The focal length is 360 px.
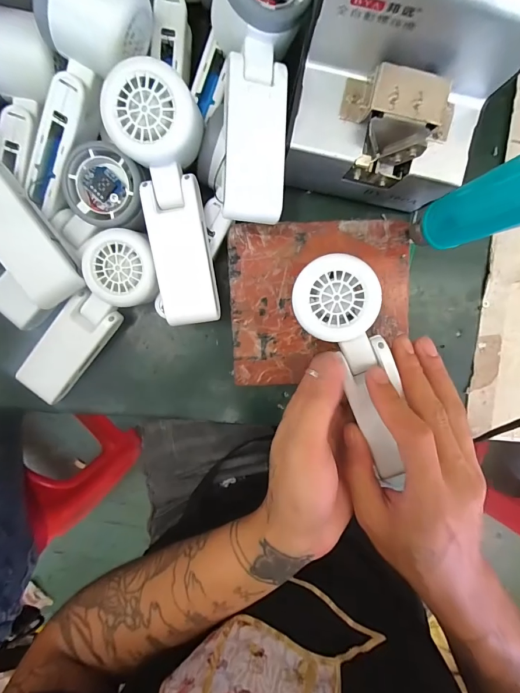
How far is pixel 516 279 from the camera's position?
333 millimetres

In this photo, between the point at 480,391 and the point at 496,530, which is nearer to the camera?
the point at 480,391

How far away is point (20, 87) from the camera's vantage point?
271 millimetres

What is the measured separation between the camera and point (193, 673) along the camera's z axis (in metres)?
0.24

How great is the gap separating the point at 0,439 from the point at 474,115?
627 millimetres

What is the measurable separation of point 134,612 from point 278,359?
0.741 feet

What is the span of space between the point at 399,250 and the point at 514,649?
1.027 feet

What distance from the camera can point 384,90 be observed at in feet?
0.70

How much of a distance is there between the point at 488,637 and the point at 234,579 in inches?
7.37

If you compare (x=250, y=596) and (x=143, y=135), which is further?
(x=250, y=596)

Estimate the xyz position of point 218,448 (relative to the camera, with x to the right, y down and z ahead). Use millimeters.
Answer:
(-56, 139, 483)

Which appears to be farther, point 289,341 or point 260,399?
point 260,399

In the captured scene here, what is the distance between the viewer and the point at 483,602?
0.26 m

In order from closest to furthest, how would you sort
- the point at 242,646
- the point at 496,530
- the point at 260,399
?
1. the point at 242,646
2. the point at 260,399
3. the point at 496,530

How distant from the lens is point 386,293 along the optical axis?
29.2 centimetres

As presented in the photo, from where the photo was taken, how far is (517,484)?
1127mm

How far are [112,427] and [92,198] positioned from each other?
0.90 meters

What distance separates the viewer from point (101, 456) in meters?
0.95

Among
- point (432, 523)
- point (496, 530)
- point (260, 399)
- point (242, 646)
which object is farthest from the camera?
point (496, 530)

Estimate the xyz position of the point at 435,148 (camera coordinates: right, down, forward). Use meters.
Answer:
(0.119, -0.134, 0.242)

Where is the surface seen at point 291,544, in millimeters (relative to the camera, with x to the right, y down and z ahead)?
(21, 132, 237)

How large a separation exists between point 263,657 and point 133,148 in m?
0.35

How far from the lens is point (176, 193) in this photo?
0.25 metres
